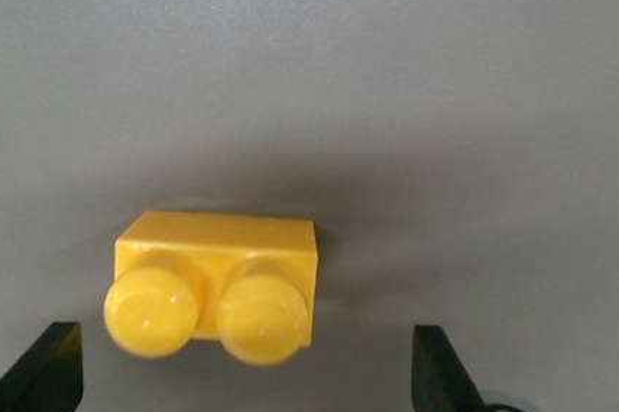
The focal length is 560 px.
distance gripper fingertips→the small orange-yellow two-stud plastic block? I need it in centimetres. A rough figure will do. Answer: 2 cm
